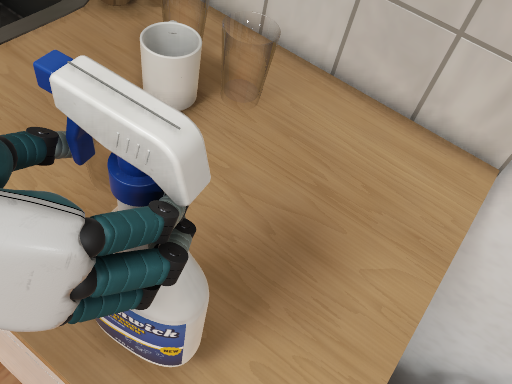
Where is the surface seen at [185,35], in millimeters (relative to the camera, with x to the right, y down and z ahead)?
(-97, -214, 648)

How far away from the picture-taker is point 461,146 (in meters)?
0.719

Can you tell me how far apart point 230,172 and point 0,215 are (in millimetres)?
446

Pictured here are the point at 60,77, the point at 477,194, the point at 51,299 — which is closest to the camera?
the point at 51,299

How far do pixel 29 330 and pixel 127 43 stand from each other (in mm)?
631

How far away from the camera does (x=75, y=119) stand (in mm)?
237

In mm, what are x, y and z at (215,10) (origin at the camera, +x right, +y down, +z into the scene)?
(-72, -324, 845)

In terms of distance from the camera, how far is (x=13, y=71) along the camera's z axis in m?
0.670

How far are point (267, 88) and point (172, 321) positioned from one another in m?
0.481

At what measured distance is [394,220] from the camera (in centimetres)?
61.0

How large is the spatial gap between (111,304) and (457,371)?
3.435ft

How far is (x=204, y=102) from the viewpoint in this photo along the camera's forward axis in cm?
69.2

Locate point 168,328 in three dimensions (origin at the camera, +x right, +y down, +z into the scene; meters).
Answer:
(-0.062, 0.097, 0.338)

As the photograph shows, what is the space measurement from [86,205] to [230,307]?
20.7cm

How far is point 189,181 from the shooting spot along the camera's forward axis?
23.2 cm

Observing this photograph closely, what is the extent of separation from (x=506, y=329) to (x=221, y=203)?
65.2cm

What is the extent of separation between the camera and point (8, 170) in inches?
8.32

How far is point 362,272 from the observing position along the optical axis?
554mm

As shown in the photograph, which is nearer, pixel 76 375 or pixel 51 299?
pixel 51 299

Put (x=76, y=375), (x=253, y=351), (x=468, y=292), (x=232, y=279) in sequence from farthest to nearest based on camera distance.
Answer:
(x=468, y=292) → (x=232, y=279) → (x=253, y=351) → (x=76, y=375)

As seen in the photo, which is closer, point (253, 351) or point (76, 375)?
point (76, 375)

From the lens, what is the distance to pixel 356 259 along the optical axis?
56.4cm

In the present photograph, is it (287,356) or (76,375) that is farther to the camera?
(287,356)
